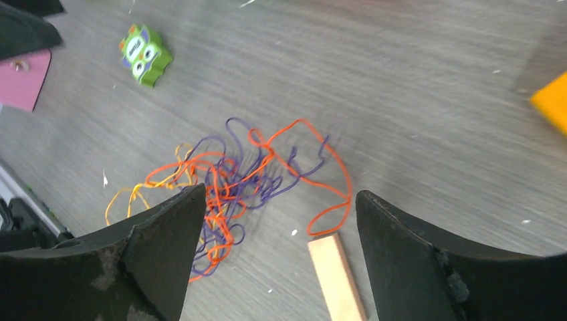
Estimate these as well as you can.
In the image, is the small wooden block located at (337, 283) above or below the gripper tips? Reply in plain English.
The small wooden block located at (337, 283) appears below the gripper tips in the image.
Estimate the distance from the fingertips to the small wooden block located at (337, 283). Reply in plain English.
Distance is 126 millimetres.
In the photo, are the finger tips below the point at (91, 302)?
No.
